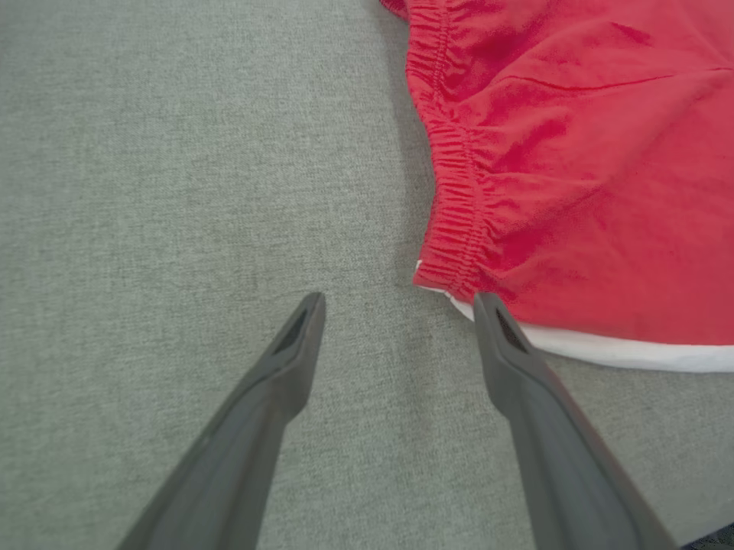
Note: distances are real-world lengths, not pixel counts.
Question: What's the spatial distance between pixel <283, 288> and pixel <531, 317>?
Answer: 88 mm.

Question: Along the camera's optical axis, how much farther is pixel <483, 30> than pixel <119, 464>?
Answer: 35 mm.

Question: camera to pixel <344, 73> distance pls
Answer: 170 mm.

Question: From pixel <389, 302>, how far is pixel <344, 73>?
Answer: 110 mm.

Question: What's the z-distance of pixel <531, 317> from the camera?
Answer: 127 mm.

